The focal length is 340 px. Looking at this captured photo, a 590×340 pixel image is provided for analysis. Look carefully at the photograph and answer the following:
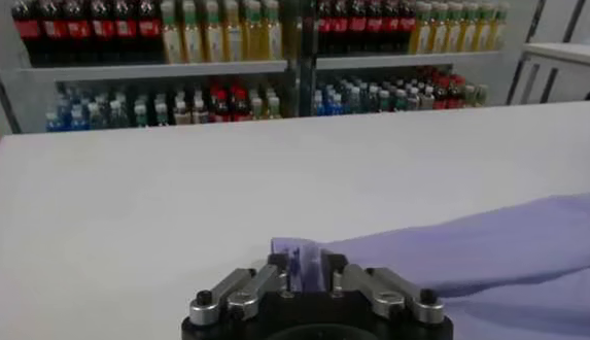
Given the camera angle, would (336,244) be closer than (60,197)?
Yes

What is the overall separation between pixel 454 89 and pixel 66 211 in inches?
63.79

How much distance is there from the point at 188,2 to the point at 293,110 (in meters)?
0.523

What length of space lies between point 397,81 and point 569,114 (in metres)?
1.067

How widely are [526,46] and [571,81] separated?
1.405 m

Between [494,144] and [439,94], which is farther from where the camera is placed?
[439,94]

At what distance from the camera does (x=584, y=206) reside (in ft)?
1.121

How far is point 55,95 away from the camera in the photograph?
126.5cm

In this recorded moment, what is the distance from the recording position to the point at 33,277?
251 millimetres

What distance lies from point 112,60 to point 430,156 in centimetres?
112.0

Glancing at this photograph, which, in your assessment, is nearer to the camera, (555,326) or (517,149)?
(555,326)

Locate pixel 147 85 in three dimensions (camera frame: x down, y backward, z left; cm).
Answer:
(-36.1, -143.1, 62.8)

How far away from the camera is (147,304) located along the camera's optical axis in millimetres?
236

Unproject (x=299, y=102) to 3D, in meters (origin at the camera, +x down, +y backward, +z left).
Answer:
(-0.252, -1.280, -0.014)

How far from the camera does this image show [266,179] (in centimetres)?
39.0

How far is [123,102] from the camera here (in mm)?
1256

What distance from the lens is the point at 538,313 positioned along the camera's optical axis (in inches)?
9.09

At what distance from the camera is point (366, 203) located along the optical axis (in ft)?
1.167

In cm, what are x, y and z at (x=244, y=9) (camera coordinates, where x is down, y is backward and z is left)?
(-57.3, -122.2, 18.2)

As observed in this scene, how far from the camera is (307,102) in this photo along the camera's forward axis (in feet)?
4.231

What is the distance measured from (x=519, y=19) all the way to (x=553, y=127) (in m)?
1.170

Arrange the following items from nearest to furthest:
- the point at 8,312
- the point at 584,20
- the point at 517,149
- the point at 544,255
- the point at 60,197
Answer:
the point at 8,312, the point at 544,255, the point at 60,197, the point at 517,149, the point at 584,20

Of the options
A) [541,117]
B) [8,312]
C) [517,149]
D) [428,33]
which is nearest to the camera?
[8,312]
